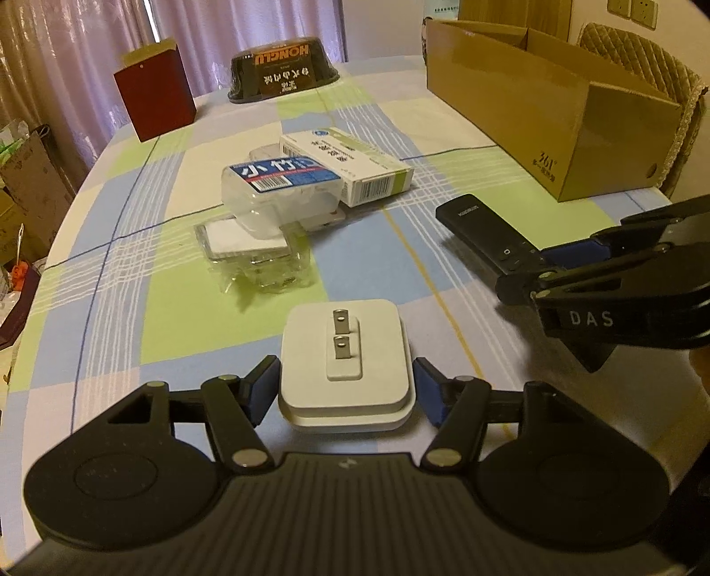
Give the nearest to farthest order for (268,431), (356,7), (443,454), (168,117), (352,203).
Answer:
(443,454) → (268,431) → (352,203) → (168,117) → (356,7)

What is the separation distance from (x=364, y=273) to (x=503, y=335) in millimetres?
106

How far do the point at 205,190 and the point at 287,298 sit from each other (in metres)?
0.191

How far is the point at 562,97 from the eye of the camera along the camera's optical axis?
21.2cm

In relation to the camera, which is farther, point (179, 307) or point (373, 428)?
point (179, 307)

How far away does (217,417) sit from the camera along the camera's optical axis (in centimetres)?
7.6

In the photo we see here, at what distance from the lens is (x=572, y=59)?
336 millimetres

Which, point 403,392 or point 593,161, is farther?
point 593,161

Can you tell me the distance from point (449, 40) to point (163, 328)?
0.474 meters

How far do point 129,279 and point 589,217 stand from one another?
1.451ft

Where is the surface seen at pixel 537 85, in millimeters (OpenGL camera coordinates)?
(181, 189, -237)

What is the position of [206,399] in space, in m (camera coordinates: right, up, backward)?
(-0.041, -0.034, -0.085)

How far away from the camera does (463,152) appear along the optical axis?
13.24 inches

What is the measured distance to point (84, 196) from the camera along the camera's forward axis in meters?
0.377

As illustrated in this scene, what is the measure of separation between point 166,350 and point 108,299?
102mm

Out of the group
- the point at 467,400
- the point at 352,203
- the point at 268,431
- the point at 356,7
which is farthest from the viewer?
the point at 356,7

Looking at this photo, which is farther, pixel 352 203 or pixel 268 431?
pixel 352 203

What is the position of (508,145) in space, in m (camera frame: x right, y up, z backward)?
(0.184, 0.159, -0.325)

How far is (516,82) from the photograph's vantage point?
0.263 meters

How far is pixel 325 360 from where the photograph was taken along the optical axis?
0.136 meters

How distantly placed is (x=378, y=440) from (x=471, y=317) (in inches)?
3.87

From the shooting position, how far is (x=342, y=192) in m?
0.257

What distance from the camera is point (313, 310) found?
0.506 feet
